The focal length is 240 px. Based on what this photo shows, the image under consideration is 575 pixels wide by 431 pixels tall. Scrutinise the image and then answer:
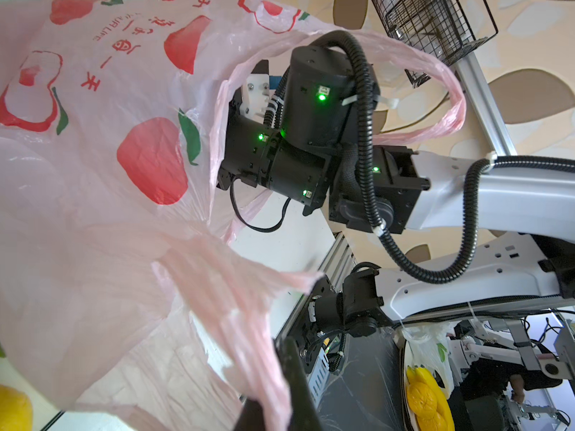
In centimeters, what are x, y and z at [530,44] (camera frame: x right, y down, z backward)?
(45.4, -29.9, -46.1)

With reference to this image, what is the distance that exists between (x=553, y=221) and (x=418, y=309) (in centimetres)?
18.3

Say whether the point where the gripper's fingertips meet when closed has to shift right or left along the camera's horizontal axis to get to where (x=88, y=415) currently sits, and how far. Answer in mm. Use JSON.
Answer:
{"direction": "left", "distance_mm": 155}

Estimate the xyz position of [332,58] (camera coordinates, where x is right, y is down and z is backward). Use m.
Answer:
(0.029, -0.097, -0.160)

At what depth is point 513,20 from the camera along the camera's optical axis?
0.461 metres

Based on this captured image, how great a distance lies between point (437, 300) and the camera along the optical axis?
0.334m

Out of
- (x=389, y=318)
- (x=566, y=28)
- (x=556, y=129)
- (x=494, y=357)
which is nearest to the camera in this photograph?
(x=389, y=318)

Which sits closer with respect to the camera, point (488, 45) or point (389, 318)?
point (389, 318)

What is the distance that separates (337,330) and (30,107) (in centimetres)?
45.9

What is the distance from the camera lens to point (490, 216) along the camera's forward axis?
22.3 centimetres

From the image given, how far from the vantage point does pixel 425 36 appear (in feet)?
1.572

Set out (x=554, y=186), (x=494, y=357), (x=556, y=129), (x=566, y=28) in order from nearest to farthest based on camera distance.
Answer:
(x=554, y=186) < (x=566, y=28) < (x=556, y=129) < (x=494, y=357)

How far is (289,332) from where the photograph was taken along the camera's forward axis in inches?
15.95

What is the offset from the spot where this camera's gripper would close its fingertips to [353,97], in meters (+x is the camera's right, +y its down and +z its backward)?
(0.048, -0.125, -0.069)

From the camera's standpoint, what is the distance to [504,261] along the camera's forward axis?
0.287 meters

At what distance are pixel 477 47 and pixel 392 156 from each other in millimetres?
412

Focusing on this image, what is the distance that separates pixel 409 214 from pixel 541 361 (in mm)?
773

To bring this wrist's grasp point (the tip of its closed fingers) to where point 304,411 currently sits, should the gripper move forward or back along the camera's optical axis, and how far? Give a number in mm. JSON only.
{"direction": "back", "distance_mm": 34}

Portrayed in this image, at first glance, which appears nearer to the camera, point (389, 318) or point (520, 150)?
point (389, 318)

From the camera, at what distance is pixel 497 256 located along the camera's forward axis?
297 mm

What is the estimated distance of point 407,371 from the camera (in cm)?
65.7

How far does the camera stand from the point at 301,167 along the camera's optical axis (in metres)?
0.207

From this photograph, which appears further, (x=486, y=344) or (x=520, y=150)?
(x=486, y=344)

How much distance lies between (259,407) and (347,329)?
0.377 m

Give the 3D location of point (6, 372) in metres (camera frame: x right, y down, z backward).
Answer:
(-0.190, 0.099, -0.157)

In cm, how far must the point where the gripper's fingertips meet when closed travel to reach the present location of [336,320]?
35.8

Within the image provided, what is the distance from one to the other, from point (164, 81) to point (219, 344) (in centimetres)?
16.3
